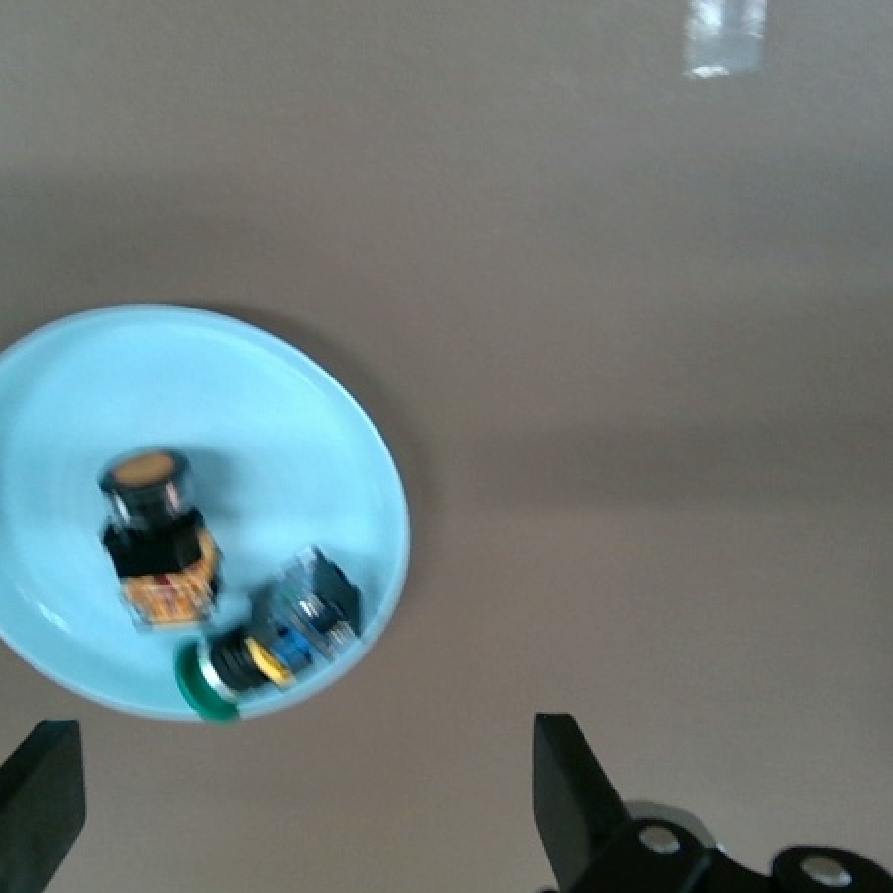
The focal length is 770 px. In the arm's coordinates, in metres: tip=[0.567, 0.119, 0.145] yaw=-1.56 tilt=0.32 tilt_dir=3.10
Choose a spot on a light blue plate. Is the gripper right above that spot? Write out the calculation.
Light blue plate: at (296, 472)
Spot straight below the gripper: (339, 446)
Error right in the picture ≈ -0.018 m
Error up in the picture ≈ -0.012 m
Picture right, in the arm's axes = (cos(yaw), sin(yaw)) = (cos(-1.56), sin(-1.56)) = (0.011, -1.000)
Picture up, in the arm's axes = (-sin(yaw), cos(yaw)) = (1.000, 0.011)
Move = error right · picture right + error up · picture up = -0.018 · (0.011, -1.000) + (-0.012) · (1.000, 0.011) = (-0.012, 0.018) m
Target = tip + move = (0.567, 0.119) + (-0.012, 0.018) = (0.555, 0.137) m
Length of the move = √((-0.012)² + 0.018²) = 0.022 m
Lined up (within 0.02 m)? 0.022 ≥ 0.02, so no
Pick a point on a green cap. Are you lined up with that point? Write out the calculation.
Green cap: at (204, 698)
Spot straight below the gripper: (339, 446)
Error right in the picture ≈ -0.059 m
Error up in the picture ≈ -0.102 m
Picture right, in the arm's axes = (cos(yaw), sin(yaw)) = (cos(-1.56), sin(-1.56)) = (0.011, -1.000)
Picture up, in the arm's axes = (-sin(yaw), cos(yaw)) = (1.000, 0.011)
Move = error right · picture right + error up · picture up = -0.059 · (0.011, -1.000) + (-0.102) · (1.000, 0.011) = (-0.103, 0.058) m
Target = tip + move = (0.567, 0.119) + (-0.103, 0.058) = (0.464, 0.177) m
Length of the move = √((-0.103)² + 0.058²) = 0.118 m
Lined up (within 0.02 m)? 0.118 ≥ 0.02, so no
